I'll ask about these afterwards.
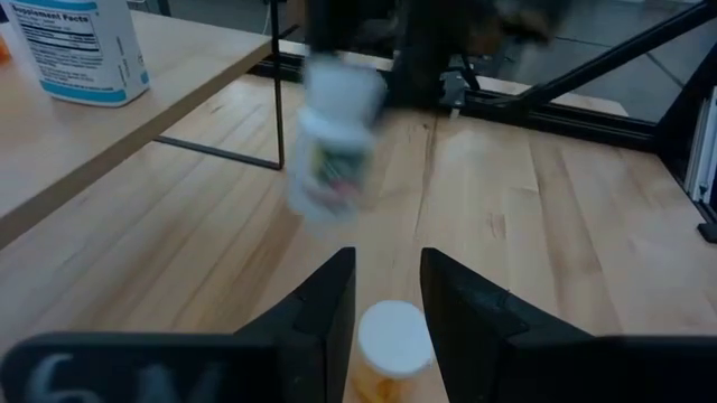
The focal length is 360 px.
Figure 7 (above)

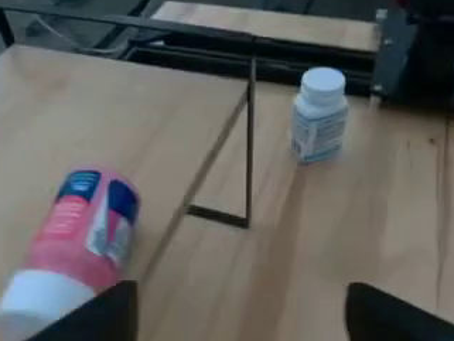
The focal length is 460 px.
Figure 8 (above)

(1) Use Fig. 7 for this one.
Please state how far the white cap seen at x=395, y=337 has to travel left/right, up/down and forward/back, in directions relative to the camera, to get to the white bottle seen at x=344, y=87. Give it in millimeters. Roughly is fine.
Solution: Left: 28 millimeters; up: 138 millimeters; back: 10 millimeters
